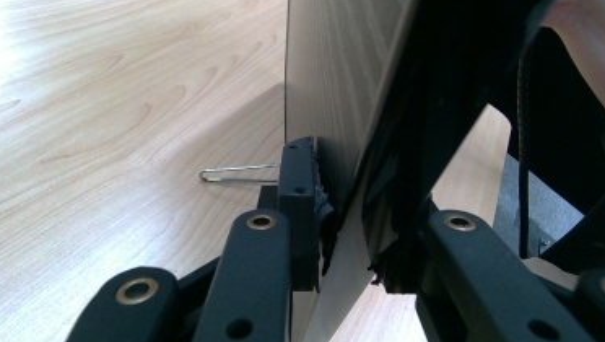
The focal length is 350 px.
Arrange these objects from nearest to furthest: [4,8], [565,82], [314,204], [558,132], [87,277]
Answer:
1. [314,204]
2. [87,277]
3. [4,8]
4. [565,82]
5. [558,132]

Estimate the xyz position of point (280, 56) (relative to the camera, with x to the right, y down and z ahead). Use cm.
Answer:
(-2.7, -14.2, 43.4)

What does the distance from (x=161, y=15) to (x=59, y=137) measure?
0.646ft

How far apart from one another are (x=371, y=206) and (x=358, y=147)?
0.013 meters

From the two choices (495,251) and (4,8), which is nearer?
(495,251)

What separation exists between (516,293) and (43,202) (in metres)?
0.279

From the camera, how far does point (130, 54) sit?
0.344 metres

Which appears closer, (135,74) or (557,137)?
(135,74)

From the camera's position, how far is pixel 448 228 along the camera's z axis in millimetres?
74

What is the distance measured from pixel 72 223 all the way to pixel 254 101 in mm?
201

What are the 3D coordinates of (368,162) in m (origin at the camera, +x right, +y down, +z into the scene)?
(0.012, -0.002, 0.066)

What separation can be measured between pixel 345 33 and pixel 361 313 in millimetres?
251

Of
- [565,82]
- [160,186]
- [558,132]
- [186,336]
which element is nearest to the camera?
[186,336]

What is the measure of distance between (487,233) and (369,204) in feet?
0.082

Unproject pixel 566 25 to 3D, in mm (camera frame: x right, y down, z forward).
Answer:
(249, -137, 326)

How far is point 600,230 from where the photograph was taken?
19.22 inches

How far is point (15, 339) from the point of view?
0.196 m

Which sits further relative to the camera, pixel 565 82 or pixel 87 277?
pixel 565 82

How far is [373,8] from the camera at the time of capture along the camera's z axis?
61mm

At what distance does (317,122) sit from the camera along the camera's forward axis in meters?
0.129

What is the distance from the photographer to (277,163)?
1.099 ft

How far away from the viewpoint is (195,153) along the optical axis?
30.8cm

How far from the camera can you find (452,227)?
0.076m
